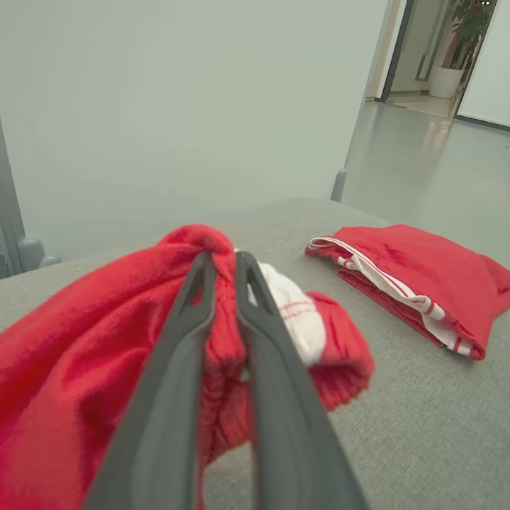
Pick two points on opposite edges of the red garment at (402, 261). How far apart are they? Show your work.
True span ≈ 17.4 cm
Edges: (350, 227), (492, 320)
Span in pixels = √((492 - 350)² + (320 - 227)²) = 170 px
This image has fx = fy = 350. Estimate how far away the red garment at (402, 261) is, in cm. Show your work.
Distance = focal length × true span / span in pixels = 350 × 17.4 / 170 = 35.8 cm
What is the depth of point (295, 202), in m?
0.601
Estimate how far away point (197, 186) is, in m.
0.842
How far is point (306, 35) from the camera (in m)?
0.826
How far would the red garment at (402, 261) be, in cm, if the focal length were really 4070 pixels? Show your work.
Distance = focal length × true span / span in pixels = 4070 × 17.4 / 170 = 416.6 cm
